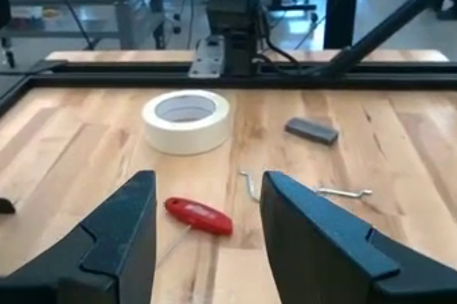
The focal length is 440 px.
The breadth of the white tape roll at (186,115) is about 4.3 inches.
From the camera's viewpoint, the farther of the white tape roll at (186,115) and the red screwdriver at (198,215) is the white tape roll.
